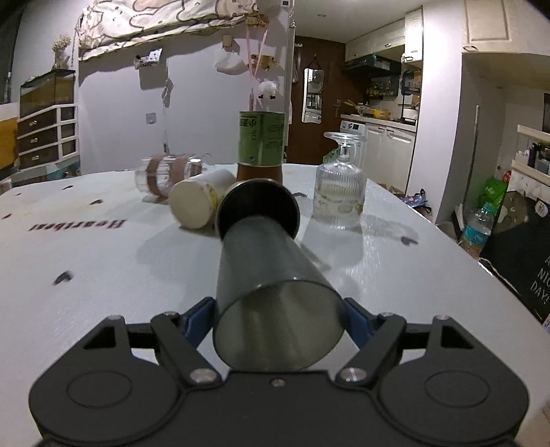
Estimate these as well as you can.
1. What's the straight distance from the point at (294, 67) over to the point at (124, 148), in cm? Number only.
261.2
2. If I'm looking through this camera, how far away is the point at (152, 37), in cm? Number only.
80.0
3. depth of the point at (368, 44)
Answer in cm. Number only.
211.0
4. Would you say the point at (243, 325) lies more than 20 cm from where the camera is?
no
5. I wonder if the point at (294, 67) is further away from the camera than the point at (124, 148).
yes
